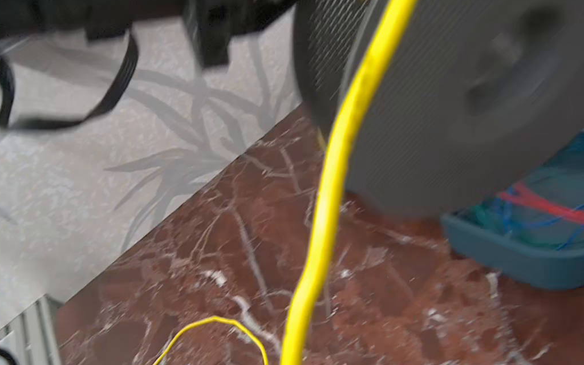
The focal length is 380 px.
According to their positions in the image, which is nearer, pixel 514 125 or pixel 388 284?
pixel 514 125

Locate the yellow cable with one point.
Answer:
(314,243)

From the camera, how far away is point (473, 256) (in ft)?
1.288

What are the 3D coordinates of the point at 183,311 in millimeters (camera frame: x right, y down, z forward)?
(-149, 166, 509)

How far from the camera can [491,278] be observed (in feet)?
1.264

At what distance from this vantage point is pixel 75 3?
0.500 ft

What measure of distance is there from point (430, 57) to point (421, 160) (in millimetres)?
59

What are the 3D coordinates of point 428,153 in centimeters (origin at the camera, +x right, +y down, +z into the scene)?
(7.4, -1.4, 21.7)

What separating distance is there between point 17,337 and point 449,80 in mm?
730

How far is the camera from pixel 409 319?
0.384 m

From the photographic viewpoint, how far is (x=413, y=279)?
41.8 cm

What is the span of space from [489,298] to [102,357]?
0.486 m

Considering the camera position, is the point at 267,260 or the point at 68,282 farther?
the point at 68,282

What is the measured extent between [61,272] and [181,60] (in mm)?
422

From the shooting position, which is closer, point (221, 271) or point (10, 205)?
point (221, 271)

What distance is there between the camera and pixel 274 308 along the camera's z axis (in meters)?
0.457

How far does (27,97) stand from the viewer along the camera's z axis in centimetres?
58.9

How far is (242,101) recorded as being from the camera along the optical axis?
81.1 centimetres
